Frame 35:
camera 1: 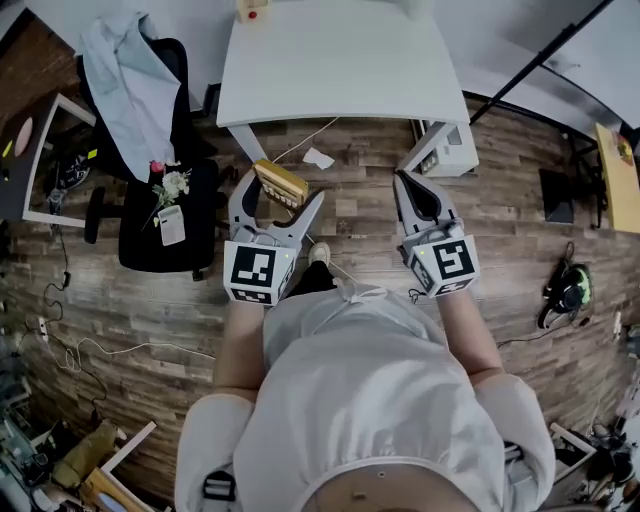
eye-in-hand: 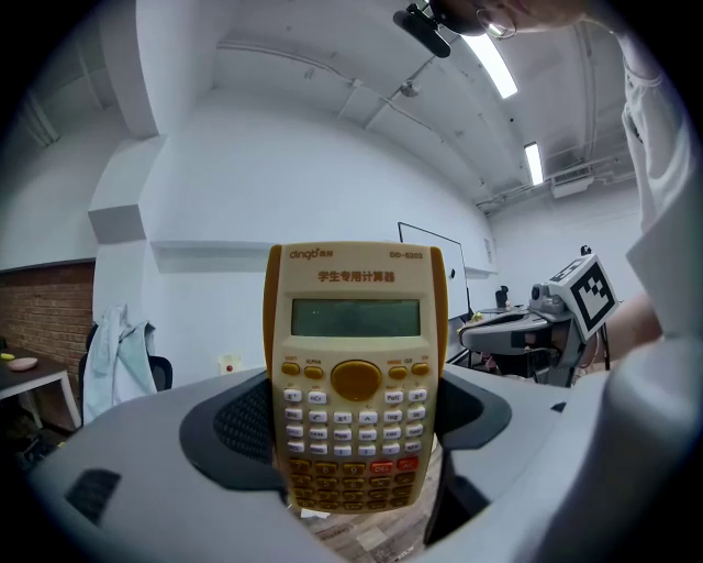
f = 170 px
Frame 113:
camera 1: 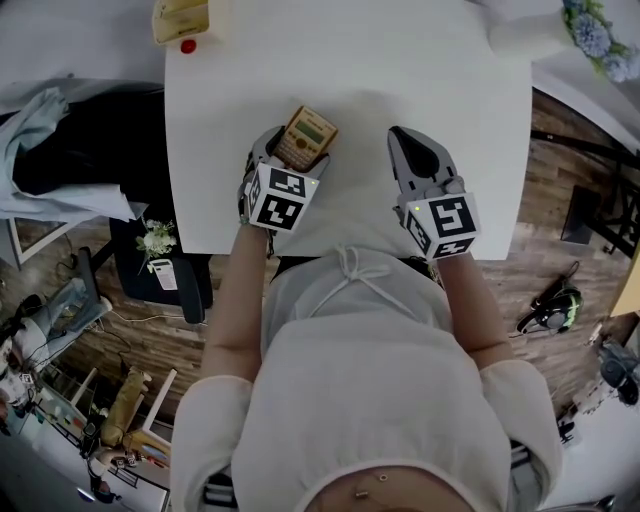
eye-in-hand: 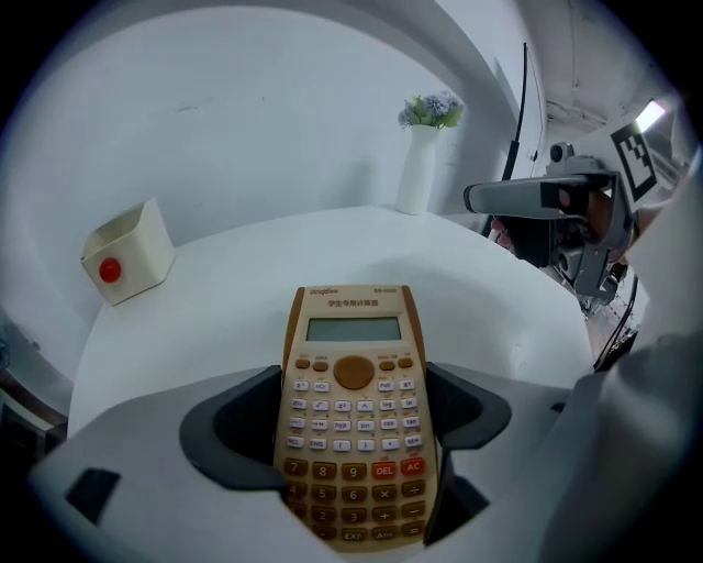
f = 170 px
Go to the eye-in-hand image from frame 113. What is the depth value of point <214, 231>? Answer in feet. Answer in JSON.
{"estimate_ft": 1.2}
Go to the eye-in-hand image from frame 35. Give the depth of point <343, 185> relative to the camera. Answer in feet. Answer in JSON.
{"estimate_ft": 4.2}
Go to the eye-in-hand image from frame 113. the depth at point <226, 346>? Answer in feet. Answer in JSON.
{"estimate_ft": 0.4}
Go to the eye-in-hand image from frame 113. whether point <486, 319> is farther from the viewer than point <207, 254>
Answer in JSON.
{"estimate": false}
